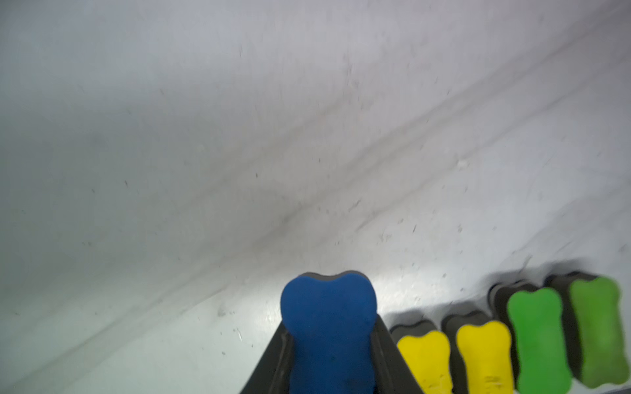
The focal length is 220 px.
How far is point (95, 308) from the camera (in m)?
0.163
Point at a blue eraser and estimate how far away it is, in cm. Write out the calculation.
Position in the image: (327, 305)
Edge pixels: (290, 333), (370, 333)
Size in the image = 370 - 290 = 80 px
Physical size ≈ 2.9 cm
Depth = focal length × physical size / size in the image = 220 × 2.9 / 80 = 8.0 cm
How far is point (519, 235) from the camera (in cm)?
17.6
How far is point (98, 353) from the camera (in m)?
0.163
